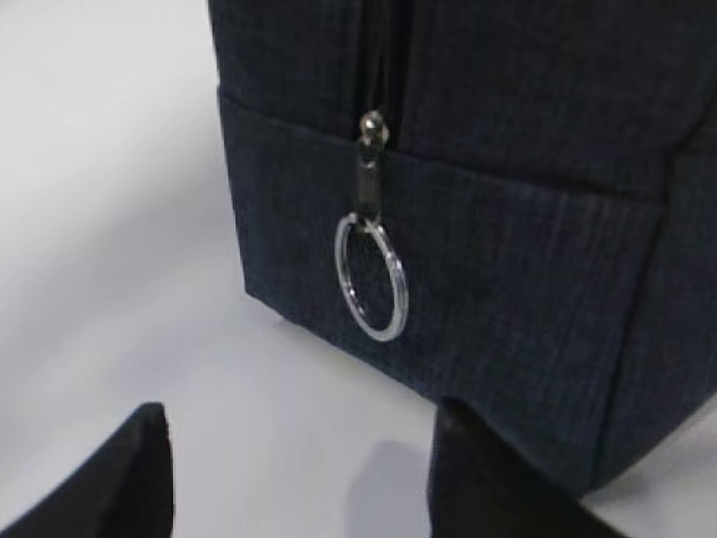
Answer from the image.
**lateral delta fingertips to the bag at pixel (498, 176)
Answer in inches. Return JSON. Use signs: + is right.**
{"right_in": 1.6}

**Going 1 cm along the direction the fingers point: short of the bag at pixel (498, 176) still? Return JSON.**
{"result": true}

